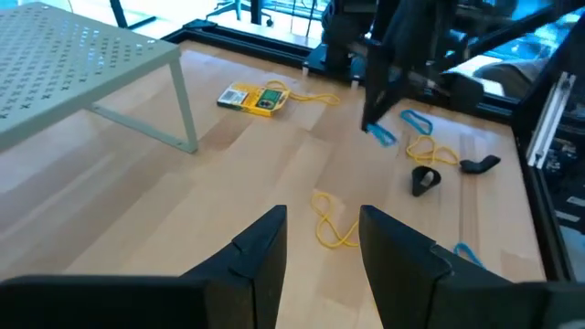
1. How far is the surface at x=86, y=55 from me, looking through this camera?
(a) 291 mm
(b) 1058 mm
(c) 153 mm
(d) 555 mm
(a)
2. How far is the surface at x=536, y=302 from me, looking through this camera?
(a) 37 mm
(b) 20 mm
(a)
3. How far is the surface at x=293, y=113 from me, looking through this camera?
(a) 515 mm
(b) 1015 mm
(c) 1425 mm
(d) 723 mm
(a)
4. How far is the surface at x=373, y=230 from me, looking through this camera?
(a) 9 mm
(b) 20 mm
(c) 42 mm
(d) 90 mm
(d)
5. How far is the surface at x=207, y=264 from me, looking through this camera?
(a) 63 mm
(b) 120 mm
(a)
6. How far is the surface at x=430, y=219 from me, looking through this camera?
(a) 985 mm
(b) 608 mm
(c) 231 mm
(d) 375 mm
(d)
